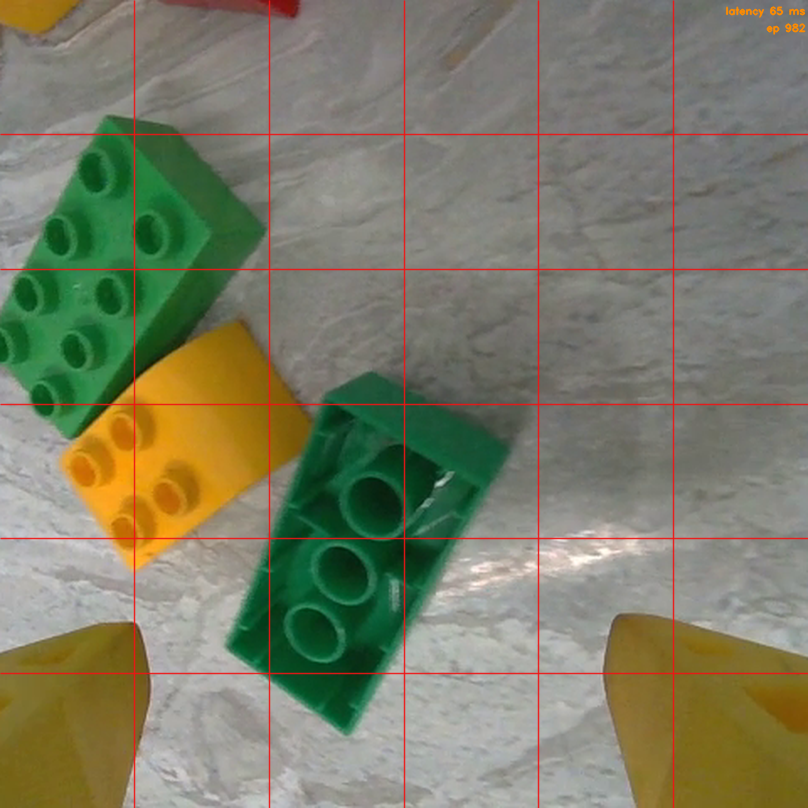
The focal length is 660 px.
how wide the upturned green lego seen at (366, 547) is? 3.2 centimeters
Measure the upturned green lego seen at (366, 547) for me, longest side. 6.6 centimeters
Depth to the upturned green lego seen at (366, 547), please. 12.0 centimeters
